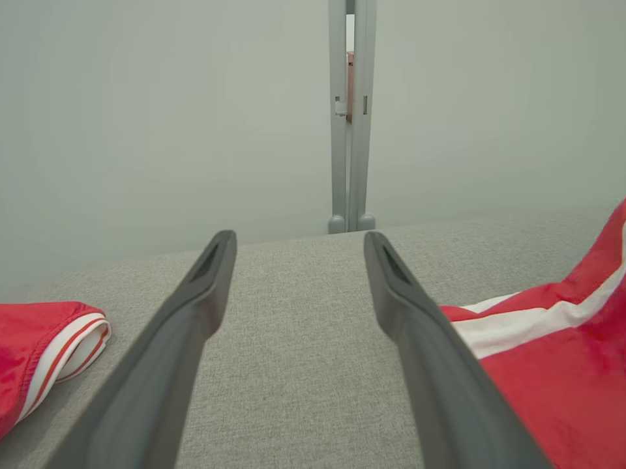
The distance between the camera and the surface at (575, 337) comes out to 263 mm.
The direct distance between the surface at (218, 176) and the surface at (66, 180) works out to 302 mm.
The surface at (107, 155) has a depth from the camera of 589 mm.
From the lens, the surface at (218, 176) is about 650 mm away.
